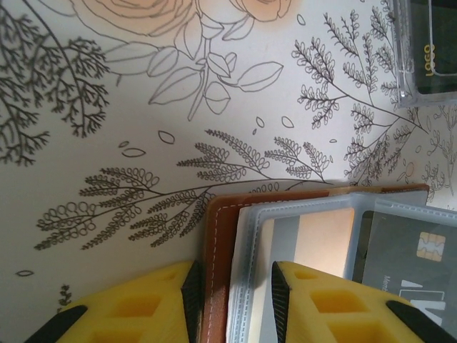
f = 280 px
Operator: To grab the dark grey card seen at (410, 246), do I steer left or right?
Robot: right
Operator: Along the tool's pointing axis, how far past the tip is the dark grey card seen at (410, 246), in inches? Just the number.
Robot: 0.9
